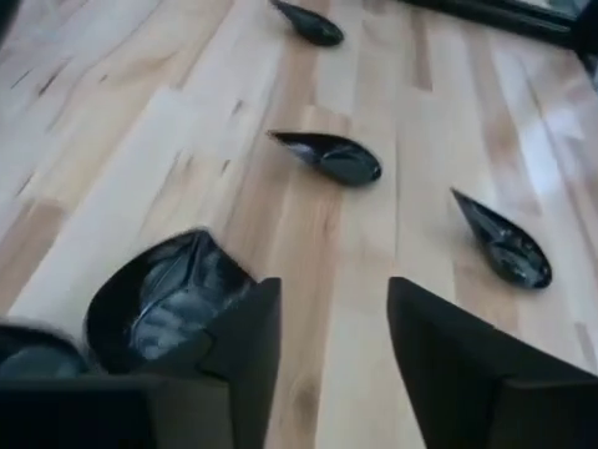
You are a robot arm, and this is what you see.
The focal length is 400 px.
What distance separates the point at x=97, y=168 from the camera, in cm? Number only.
29.3

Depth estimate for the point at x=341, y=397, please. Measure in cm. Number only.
22.7

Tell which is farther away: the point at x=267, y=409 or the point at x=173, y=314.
point at x=173, y=314

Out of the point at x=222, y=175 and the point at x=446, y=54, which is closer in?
point at x=222, y=175

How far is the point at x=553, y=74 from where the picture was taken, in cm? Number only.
52.9

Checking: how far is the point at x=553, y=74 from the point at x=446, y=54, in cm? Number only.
15.4

